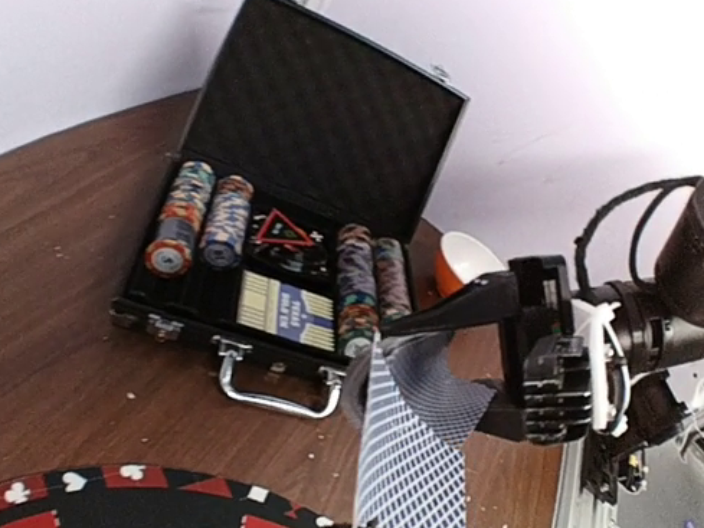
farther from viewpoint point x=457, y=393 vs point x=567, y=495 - point x=567, y=495
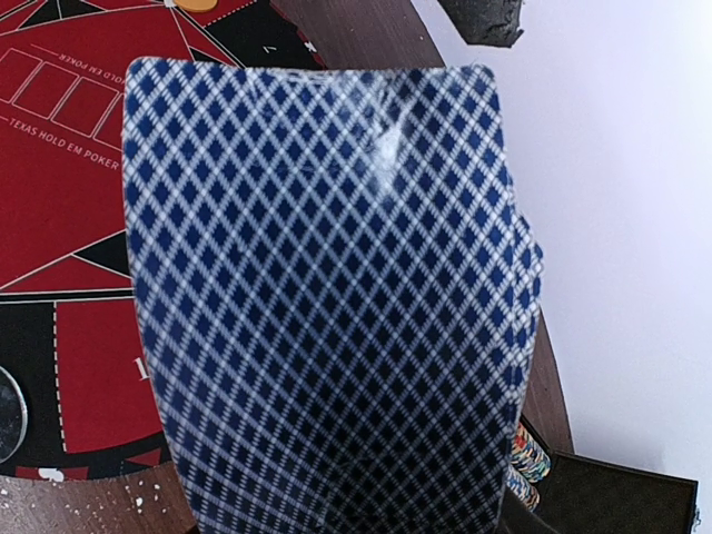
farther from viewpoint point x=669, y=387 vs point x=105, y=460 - point x=669, y=387
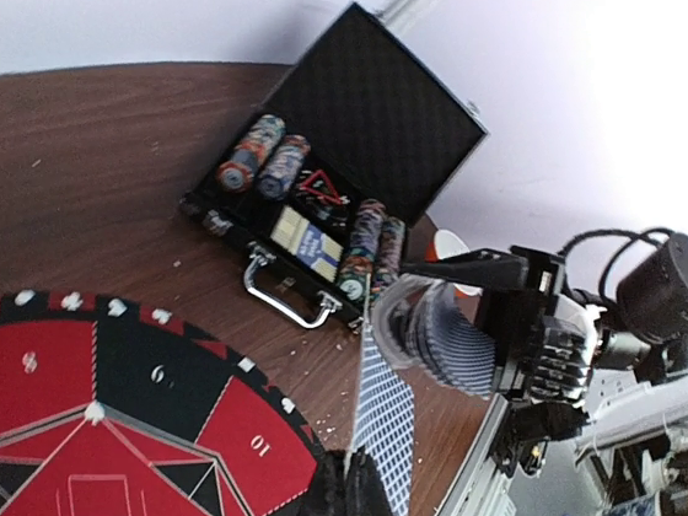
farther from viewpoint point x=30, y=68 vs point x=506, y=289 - point x=30, y=68
